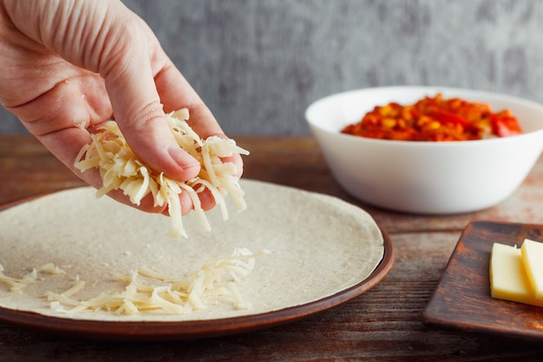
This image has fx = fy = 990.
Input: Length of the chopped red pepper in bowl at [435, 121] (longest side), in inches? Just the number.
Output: 5.1
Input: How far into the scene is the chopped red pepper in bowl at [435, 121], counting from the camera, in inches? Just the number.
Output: 28.8
